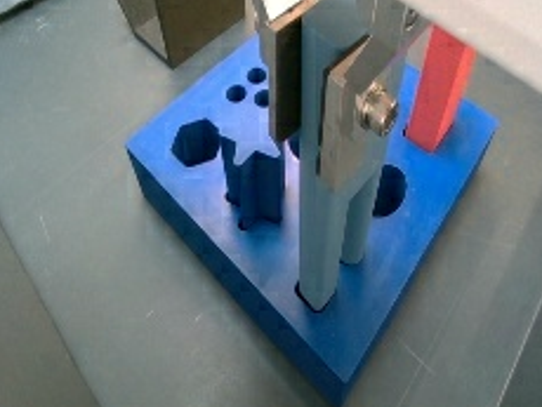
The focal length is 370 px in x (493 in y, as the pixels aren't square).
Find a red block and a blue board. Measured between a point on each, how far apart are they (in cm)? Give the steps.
Red block: at (448, 62), depth ≈ 25.3 cm
Blue board: at (258, 264), depth ≈ 25.3 cm
Gap across the image ≈ 16.8 cm
Depth gap = 25.3 − 25.3 = 0.0 cm
Distance = √(gap across the image² + depth gap²) = √(16.8² + 0.0²) = 16.8 cm
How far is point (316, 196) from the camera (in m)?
0.170
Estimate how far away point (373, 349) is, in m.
0.271
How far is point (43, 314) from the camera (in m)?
0.279
